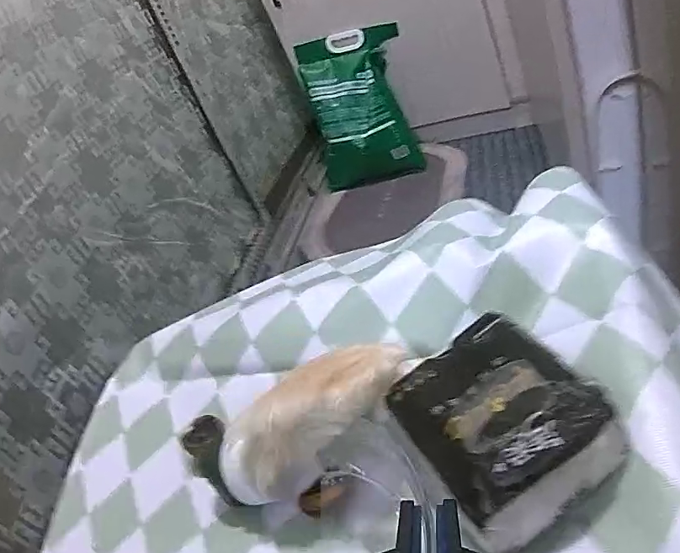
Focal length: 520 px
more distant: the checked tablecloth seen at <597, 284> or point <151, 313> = point <151, 313>
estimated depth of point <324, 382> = 17.6cm
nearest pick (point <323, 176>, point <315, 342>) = point <315, 342>
